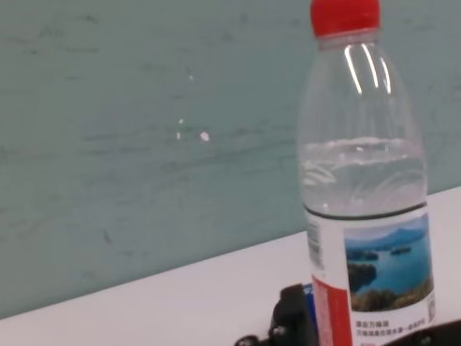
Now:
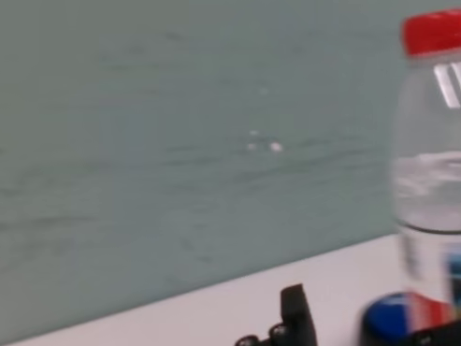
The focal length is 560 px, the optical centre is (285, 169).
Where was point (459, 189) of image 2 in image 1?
[363, 174]
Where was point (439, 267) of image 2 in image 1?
[341, 254]
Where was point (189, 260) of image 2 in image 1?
[108, 252]
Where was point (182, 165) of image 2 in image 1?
[102, 153]
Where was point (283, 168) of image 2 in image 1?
[211, 159]
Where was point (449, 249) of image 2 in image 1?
[352, 235]
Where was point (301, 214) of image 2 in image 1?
[229, 207]
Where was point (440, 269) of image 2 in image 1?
[342, 256]
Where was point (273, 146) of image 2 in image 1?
[201, 136]
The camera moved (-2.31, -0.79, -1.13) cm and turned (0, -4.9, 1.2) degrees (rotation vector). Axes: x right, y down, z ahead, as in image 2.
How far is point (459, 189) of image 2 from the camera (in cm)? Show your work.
In image 1: (363, 174)
Lens distortion: small
Corrected for the turn = (363, 174) rotated by (0, 4.9, -1.2) degrees = (413, 172)
Parallax in x = 413 - 459 = -46 px
Pixels from centre = 413 - 285 = 128 px
Depth = (focal length * move right - pixels from centre * move ahead) / parallax = (560 * (-2.31) - 128 * (-1.13)) / (-46) = (-1293.6 - (-144.64)) / (-46) = -1148.96 / (-46) = 25.0 cm
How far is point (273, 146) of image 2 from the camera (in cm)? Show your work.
In image 1: (201, 136)
Lens distortion: small
Corrected for the turn = (201, 136) rotated by (0, 4.9, -1.2) degrees = (249, 138)
Parallax in x = 249 - 273 = -24 px
Pixels from centre = 249 - 285 = -36 px
Depth = (focal length * move right - pixels from centre * move ahead) / parallax = (560 * (-2.31) - (-36) * (-1.13)) / (-24) = (-1293.6 - 40.68) / (-24) = -1334.28 / (-24) = 55.6 cm
